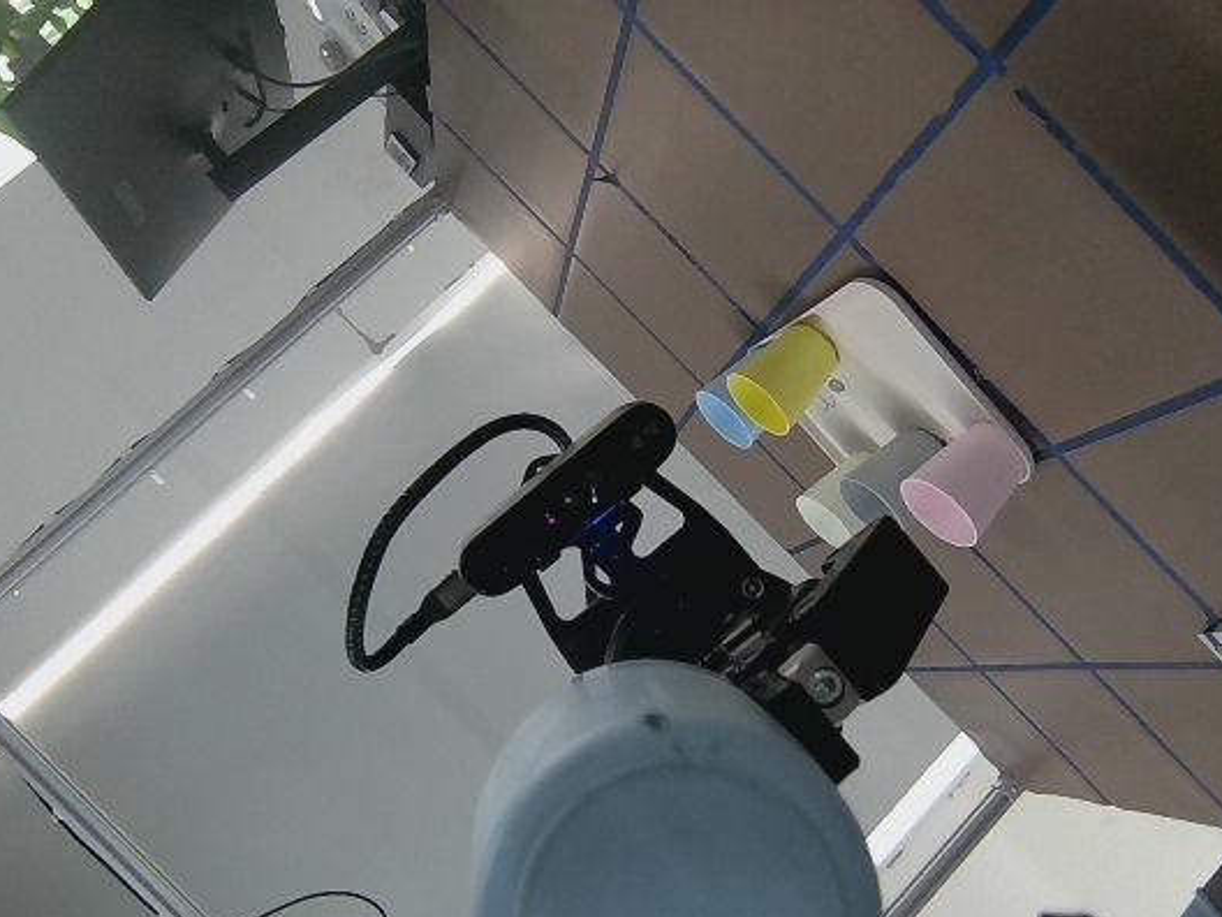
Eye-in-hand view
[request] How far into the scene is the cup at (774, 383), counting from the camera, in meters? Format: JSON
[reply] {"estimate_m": 0.979}
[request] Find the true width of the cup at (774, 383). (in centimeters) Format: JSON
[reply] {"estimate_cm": 6.8}
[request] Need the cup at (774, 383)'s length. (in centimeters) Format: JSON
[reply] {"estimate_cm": 10.3}
